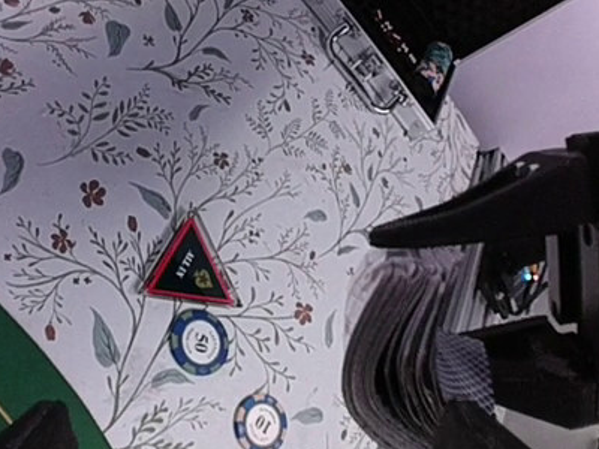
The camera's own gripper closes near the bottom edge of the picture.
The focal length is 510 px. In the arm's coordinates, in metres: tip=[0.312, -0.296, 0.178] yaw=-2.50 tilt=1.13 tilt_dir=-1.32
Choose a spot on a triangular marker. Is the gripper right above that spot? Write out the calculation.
Triangular marker: pixel (186, 273)
Going straight down, the gripper lands at: (31, 426)
Offset right in the picture ≈ 0.079 m
Offset up in the picture ≈ 0.099 m
Picture right, in the arm's axes = (cos(yaw), sin(yaw)) = (cos(-2.50), sin(-2.50)) = (-0.801, -0.598)
Picture up, in the arm's axes = (-sin(yaw), cos(yaw)) = (0.598, -0.801)
Move = offset right × picture right + offset up × picture up = 0.079 × (-0.801, -0.598) + 0.099 × (0.598, -0.801) = (-0.004, -0.127) m
New position = tip + move = (0.312, -0.296) + (-0.004, -0.127) = (0.308, -0.423) m
Distance to move = √((-0.004)² + (-0.127)²) = 0.127 m
Lined up (within 0.02 m)? 0.127 ≥ 0.02, so no
